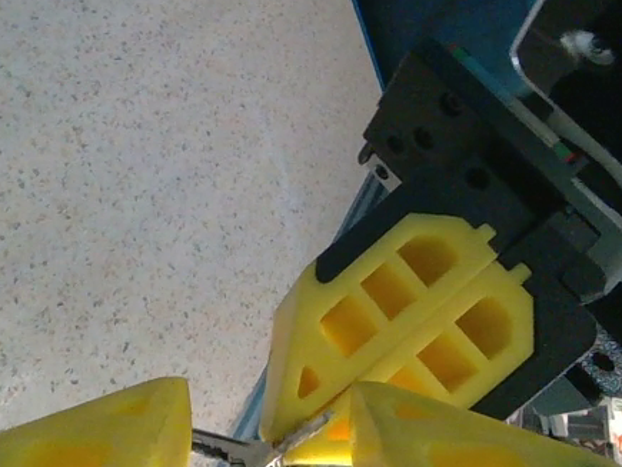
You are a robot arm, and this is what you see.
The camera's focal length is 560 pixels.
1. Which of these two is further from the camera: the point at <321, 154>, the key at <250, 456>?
point at <321, 154>
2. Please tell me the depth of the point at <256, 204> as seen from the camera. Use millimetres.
399
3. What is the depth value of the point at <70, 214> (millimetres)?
255
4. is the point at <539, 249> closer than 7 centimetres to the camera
nope
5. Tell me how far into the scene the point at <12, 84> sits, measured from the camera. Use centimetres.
23.3
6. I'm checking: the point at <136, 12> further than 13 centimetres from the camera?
yep
